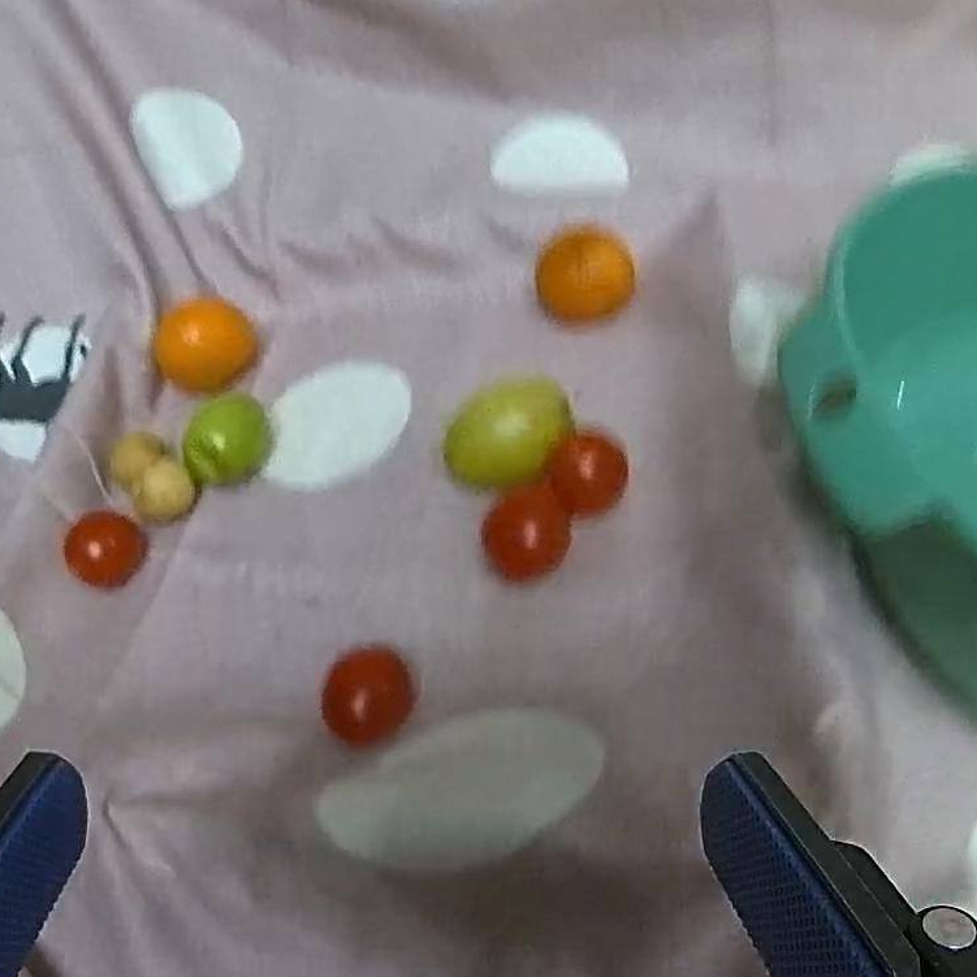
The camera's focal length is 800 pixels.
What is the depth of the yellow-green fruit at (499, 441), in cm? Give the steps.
Physical span ≈ 4.3 cm
Edges: (470, 484), (544, 377)
Apparent span = sqrt((544 - 470)^2 + (484 - 377)^2) = 130 px
Distance = focal length * physical span / apparent span = 800 * 4.3 / 130 = 26.5 cm
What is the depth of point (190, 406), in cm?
35.7
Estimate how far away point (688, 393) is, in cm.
25.5
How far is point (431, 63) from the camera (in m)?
0.354
